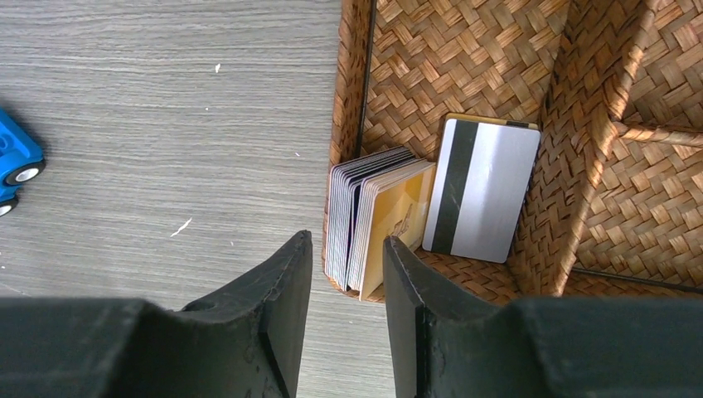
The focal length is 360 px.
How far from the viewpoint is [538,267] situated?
18.2 centimetres

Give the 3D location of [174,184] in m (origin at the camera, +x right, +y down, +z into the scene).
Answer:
(-0.132, -0.012, 0.264)

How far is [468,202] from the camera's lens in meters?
0.223

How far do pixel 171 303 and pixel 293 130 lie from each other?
0.185 meters

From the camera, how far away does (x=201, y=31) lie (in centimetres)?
22.7

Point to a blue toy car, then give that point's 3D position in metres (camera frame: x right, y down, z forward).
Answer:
(12, 162), at (-0.241, -0.027, 0.251)

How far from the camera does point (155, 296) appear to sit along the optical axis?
29.9 cm

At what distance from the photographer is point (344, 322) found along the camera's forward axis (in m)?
0.277

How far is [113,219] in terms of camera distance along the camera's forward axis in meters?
0.282

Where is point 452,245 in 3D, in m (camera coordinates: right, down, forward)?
(0.064, 0.030, 0.233)

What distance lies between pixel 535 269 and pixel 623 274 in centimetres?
9.2

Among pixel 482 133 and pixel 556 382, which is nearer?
pixel 556 382

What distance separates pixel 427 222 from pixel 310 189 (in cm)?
8.2

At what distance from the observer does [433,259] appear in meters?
0.230

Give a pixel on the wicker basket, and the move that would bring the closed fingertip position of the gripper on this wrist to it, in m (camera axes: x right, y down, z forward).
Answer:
(464,67), offset (0.068, -0.094, 0.059)

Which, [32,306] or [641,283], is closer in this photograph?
[32,306]

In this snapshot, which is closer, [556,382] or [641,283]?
[556,382]

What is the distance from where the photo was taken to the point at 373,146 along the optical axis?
0.230 metres

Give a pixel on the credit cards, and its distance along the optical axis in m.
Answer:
(366, 219), 0.159 m

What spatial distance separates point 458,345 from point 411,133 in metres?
0.186
